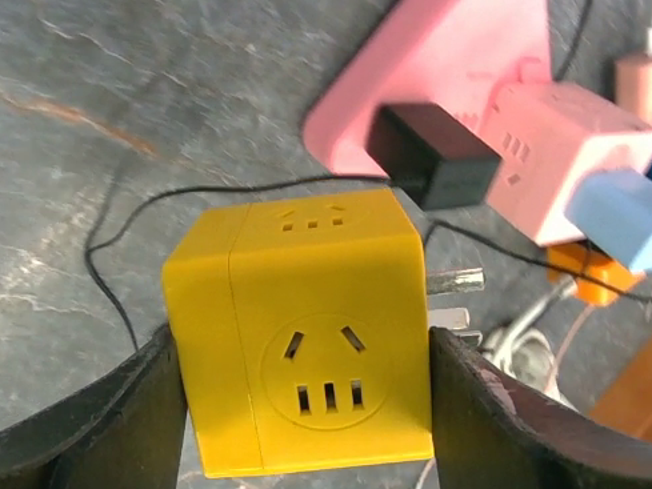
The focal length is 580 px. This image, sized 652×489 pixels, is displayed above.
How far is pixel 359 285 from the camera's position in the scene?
12.5 cm

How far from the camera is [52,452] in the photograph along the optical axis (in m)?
0.072

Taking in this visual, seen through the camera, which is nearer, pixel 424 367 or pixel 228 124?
pixel 424 367

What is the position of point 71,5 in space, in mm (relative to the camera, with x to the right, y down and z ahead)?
(-96, -90, 218)

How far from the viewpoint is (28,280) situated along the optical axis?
0.813 feet

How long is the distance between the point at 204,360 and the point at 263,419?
0.066 ft

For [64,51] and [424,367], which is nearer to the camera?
[424,367]

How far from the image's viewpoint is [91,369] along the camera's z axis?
280mm

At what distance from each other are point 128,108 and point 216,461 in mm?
163

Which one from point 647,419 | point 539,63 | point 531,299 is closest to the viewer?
point 539,63

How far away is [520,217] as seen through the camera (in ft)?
0.937

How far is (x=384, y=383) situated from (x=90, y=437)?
0.069 metres

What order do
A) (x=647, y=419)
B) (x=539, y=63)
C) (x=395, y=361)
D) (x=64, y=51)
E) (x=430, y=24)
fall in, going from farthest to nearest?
1. (x=647, y=419)
2. (x=539, y=63)
3. (x=430, y=24)
4. (x=64, y=51)
5. (x=395, y=361)

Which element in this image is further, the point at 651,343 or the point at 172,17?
the point at 651,343

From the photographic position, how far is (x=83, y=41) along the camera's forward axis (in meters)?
0.225

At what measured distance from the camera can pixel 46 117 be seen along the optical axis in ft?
0.748

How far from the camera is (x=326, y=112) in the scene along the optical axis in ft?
0.902

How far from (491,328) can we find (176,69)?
300 mm

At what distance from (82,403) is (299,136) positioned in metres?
0.213

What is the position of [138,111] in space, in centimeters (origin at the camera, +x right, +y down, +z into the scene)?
(-8.0, -5.6, 24.5)

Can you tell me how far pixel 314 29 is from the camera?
0.893 feet

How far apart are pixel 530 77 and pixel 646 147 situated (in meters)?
0.065

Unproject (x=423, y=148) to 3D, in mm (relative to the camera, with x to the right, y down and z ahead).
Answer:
(39, -38, 234)
